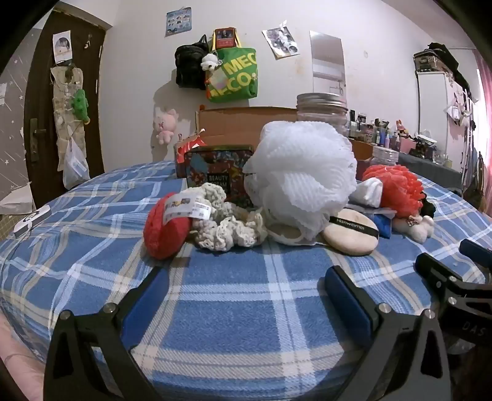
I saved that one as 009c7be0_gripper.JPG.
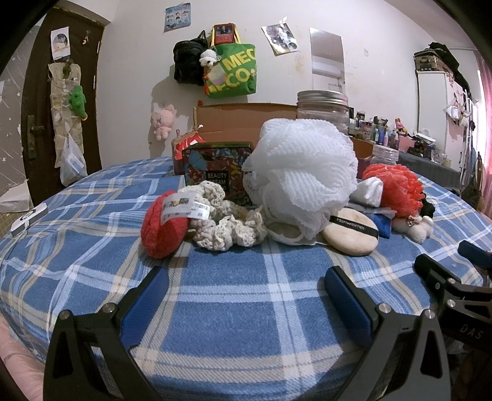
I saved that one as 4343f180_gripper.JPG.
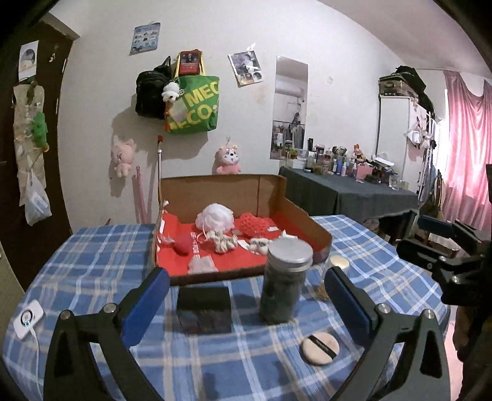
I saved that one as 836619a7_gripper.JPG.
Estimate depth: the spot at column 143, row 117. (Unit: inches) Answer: 40.7 inches
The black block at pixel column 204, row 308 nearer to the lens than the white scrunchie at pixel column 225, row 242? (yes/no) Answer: Yes
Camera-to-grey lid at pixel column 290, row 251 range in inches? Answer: 8.7 inches
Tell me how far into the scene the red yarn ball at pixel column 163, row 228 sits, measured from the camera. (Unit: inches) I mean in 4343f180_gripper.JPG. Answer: 4.2 inches
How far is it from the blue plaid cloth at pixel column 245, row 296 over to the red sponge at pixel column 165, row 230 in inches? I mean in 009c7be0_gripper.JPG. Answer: 2.5 inches
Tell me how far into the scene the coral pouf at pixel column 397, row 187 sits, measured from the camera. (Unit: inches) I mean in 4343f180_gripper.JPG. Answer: 5.5 inches
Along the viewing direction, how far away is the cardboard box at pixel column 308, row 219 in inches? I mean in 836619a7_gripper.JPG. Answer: 17.8 inches
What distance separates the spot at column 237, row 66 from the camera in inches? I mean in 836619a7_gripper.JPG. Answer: 41.6 inches
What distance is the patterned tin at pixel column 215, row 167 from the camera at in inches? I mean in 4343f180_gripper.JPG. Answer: 6.9 inches
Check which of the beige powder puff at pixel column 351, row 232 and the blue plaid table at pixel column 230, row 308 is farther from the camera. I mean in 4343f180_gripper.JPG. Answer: The beige powder puff
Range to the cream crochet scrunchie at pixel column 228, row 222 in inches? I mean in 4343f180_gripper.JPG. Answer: 5.4 inches
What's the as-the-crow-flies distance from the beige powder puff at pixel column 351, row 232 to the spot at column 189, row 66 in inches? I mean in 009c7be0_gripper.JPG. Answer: 49.4 inches
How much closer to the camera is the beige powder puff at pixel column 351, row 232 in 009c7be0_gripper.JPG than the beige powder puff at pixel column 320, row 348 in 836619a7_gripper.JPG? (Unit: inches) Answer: 2.4 inches
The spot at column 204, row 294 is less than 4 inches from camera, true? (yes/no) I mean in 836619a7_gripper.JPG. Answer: No
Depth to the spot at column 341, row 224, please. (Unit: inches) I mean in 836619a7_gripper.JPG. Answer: 23.3 inches
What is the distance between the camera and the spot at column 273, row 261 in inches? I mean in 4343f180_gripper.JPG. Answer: 4.9 inches
